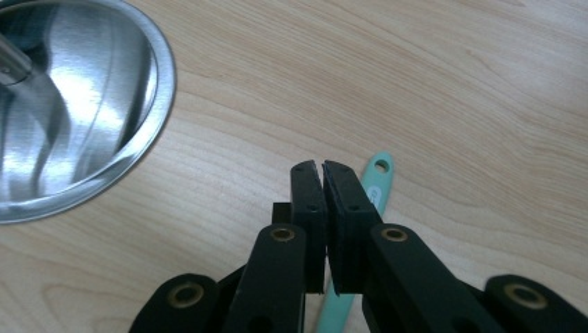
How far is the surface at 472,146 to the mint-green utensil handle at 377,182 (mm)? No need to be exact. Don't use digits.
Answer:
Sixty-one millimetres
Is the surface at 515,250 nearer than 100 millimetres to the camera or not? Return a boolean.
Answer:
False
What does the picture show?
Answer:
A black robot gripper is over a light wood-grain surface, with a teal-green handle beneath it and a shiny round metal object at the upper left.
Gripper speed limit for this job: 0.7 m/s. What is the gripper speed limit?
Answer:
0.7 m/s
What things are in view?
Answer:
Black gripper, teal-green handle, round metal object, wood-grain surface
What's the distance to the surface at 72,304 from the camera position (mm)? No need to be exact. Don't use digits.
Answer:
One hundred thirty-four millimetres
